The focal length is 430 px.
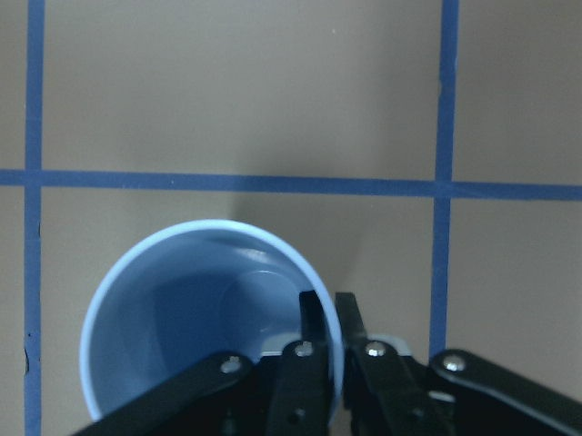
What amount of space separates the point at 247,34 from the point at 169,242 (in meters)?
0.146

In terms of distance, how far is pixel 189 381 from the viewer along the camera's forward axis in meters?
0.101

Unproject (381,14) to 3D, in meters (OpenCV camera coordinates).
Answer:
(0.047, -0.114, 0.241)

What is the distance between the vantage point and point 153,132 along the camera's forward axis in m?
0.244

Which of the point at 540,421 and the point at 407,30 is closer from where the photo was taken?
the point at 540,421

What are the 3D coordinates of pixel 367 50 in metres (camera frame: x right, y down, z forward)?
(0.039, -0.095, 0.242)

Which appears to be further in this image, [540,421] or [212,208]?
[212,208]

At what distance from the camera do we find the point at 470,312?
250 mm

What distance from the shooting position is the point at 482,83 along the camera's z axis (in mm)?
243

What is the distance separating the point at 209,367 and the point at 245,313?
0.416 ft

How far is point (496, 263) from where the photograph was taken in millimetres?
249

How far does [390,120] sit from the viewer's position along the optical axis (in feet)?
0.801

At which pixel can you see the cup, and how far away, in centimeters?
[183, 310], 19.4 centimeters

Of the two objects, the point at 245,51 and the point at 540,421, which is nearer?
the point at 540,421

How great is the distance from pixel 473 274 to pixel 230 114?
0.169 meters

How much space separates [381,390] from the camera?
93mm

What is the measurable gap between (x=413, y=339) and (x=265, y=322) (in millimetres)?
89

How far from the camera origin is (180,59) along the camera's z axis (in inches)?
9.54
